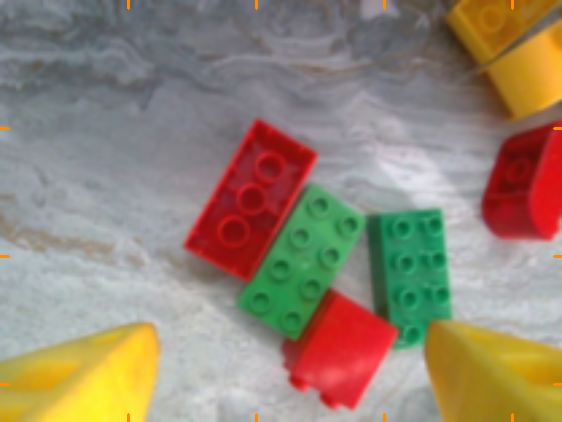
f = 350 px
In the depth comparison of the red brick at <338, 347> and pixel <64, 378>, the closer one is pixel <64, 378>.
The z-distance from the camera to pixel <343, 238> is 15.6 centimeters.
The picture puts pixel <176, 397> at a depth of 16.1 centimeters.
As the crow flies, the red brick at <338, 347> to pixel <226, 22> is 16.3 centimeters.
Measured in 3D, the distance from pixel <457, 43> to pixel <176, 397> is 23.6 centimeters.
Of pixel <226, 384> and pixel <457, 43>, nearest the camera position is pixel <226, 384>.
